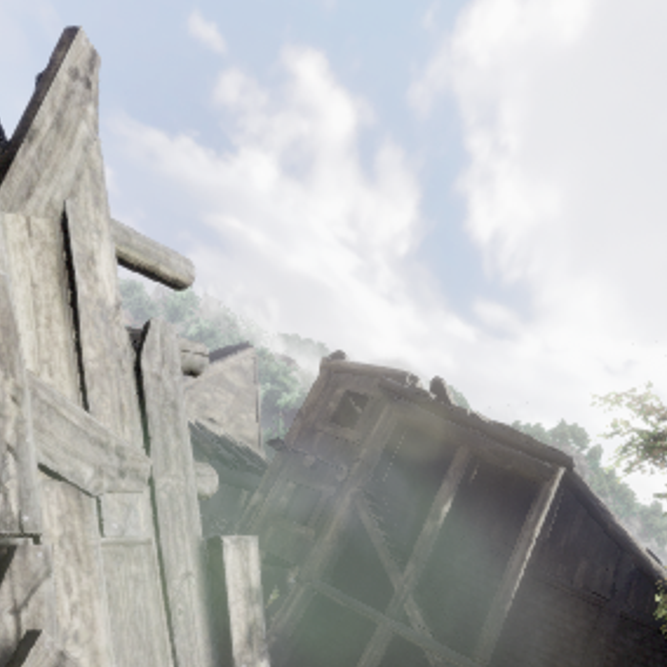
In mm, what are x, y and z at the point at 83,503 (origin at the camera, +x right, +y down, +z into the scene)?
(-1167, 818, 3498)

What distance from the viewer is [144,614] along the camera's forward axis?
3612mm

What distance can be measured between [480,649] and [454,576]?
3031 millimetres

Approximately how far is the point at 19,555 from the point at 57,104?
2287 millimetres

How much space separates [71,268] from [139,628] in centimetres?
184

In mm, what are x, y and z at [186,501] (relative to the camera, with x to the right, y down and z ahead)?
(-817, 963, 4158)

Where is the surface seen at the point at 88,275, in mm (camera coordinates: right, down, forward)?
(-1267, -263, 4074)

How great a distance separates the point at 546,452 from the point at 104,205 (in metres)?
15.5

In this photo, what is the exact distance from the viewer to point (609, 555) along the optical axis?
19016 millimetres

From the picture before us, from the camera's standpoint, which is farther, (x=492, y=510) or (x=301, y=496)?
(x=301, y=496)

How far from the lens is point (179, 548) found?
3.97m

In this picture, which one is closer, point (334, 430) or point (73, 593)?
point (73, 593)

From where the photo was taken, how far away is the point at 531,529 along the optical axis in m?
17.6

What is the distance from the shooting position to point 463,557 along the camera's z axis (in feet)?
64.8

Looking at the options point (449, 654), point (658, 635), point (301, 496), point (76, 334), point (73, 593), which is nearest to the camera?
point (73, 593)

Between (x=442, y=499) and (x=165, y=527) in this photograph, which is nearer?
(x=165, y=527)

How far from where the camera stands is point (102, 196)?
447 cm

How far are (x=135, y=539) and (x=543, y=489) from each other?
15.7 meters

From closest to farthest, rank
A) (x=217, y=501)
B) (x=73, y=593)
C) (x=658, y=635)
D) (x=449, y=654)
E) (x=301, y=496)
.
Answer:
(x=73, y=593)
(x=449, y=654)
(x=658, y=635)
(x=301, y=496)
(x=217, y=501)

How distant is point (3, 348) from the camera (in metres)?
3.32

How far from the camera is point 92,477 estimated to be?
3.56m

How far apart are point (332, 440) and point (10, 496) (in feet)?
55.8

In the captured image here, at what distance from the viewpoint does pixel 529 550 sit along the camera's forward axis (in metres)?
17.5
